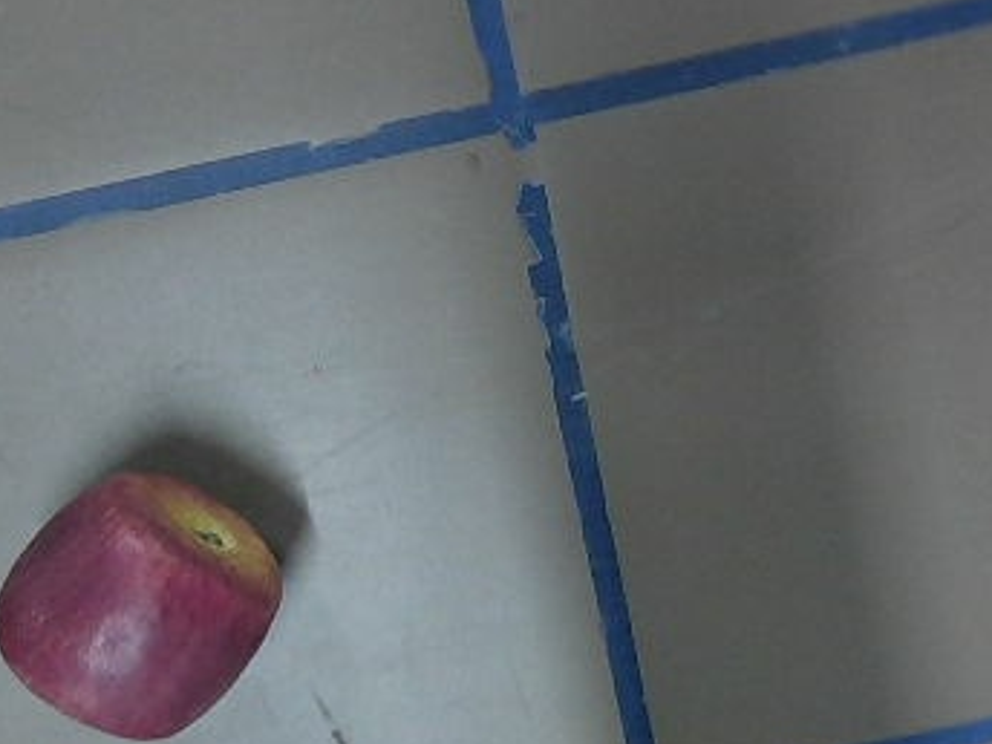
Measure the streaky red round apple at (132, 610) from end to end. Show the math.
Real size ~ 7.8 cm
Opposite edges: (66, 711), (210, 495)
Size in pixels = sqrt((210 - 66)**2 + (711 - 495)**2) = 260 px
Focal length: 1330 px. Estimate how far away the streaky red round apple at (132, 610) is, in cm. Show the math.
Distance = focal length * real size / size in pixels = 1330 * 7.8 / 260 = 39.9 cm
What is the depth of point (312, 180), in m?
0.41
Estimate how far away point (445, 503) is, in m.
0.44
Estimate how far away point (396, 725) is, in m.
0.46
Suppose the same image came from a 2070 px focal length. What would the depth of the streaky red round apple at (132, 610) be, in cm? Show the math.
Distance = focal length * real size / size in pixels = 2070 * 7.8 / 260 = 62.1 cm
